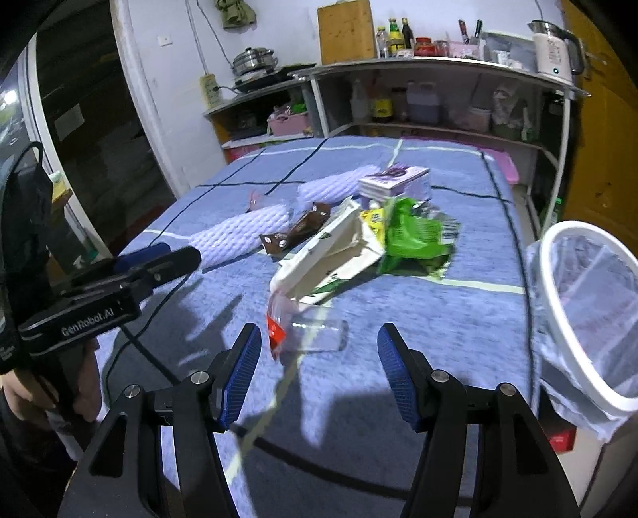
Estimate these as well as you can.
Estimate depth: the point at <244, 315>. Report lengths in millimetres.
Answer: About 196mm
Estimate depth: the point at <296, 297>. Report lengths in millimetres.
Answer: About 178mm
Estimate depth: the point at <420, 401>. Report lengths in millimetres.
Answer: About 65mm
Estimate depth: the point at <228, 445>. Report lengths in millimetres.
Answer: About 116mm
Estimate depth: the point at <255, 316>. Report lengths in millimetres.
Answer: About 193mm
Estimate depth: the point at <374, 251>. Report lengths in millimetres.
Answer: About 181mm
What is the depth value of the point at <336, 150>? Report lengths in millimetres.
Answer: About 439mm
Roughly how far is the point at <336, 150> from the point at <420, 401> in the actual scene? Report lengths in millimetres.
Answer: About 461mm
